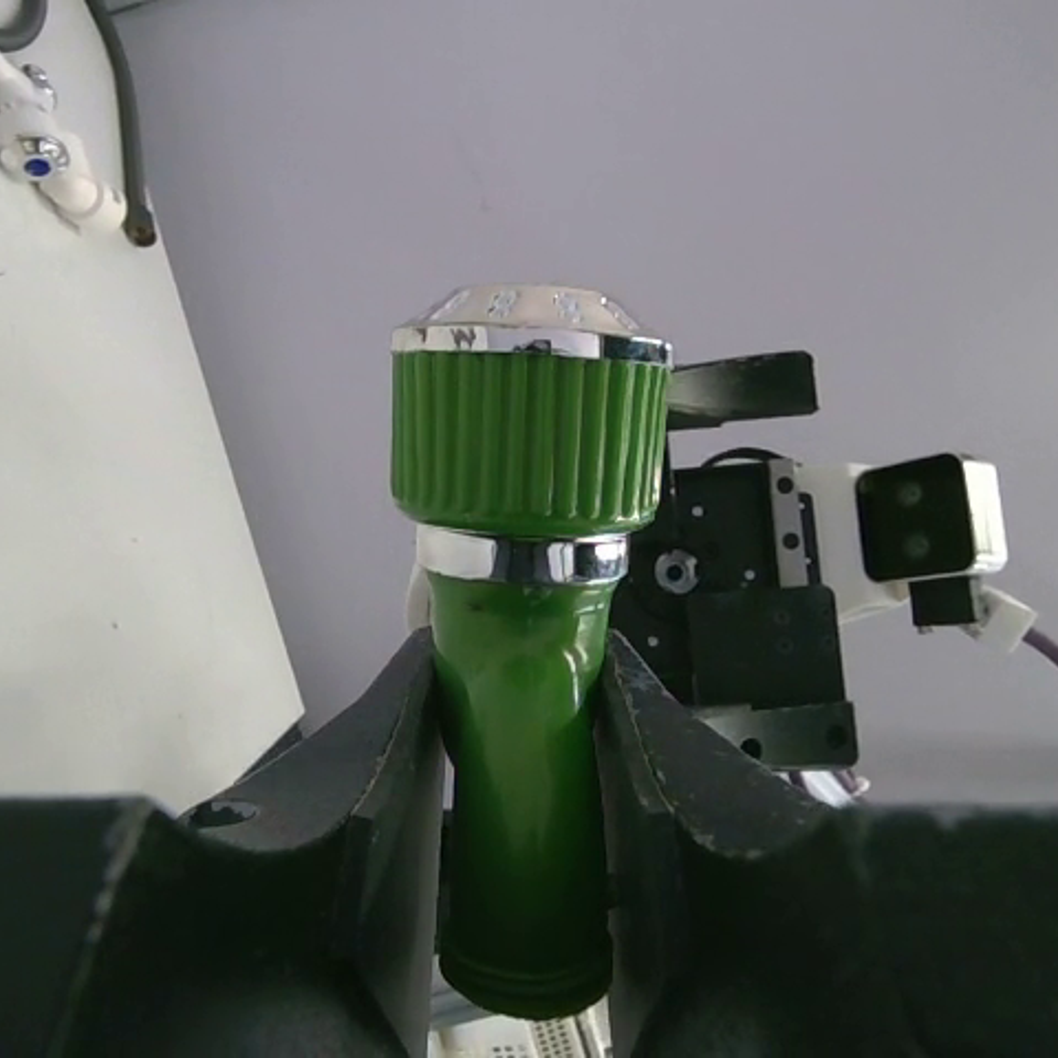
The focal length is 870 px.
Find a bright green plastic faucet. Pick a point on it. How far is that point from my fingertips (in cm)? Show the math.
Where the fingertips would meet: at (520, 642), depth ≈ 14.9 cm
Bright green plastic faucet: at (527, 386), depth ≈ 10.4 cm
Forward = object depth - fingertip depth = 10.4 - 14.9 = -4.5 cm
Right of the fingertips ≈ 0.1 cm
Down from the fingertips ≈ -3.6 cm
Straight-line distance = √(forward² + right² + down²) = √((-4.5)² + 0.1² + (-3.6)²) = 5.8 cm
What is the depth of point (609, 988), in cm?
11.7
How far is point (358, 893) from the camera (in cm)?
6.1
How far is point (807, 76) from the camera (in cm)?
78.9
